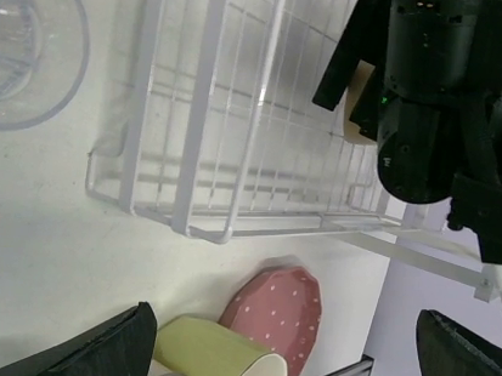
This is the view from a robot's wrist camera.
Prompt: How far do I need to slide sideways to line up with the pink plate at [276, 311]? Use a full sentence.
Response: Seen from the wrist camera, the pink plate is offset from the fingertips by 0.030 meters to the left.

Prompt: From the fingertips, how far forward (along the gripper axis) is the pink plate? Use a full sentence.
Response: For the fingertips to be even with the pink plate, the arm must advance 0.243 meters.

